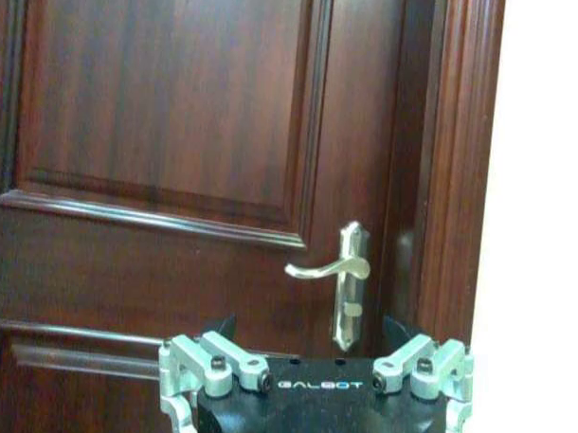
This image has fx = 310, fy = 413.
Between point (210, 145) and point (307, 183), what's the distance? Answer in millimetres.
Just about 150 mm.
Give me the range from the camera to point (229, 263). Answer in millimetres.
472 mm, roughly.
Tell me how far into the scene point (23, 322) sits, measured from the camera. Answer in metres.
The camera is 0.457 m from point (23, 322).
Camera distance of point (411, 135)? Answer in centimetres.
Close to 42.0 cm.
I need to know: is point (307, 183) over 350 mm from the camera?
yes
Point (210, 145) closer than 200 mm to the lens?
no
